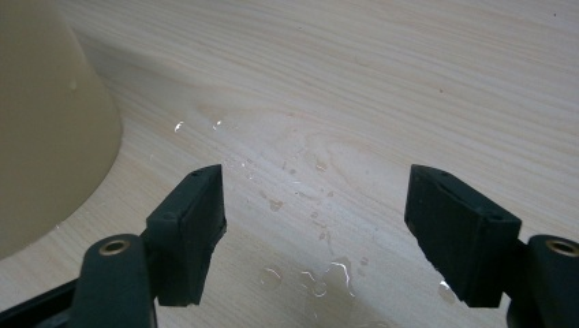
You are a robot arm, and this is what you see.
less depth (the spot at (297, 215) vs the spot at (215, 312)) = The spot at (215, 312)
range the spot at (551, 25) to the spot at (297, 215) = 29.2 cm
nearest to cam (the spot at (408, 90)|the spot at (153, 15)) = The spot at (408, 90)
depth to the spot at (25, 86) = 11.1 cm
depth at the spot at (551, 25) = 26.0 cm
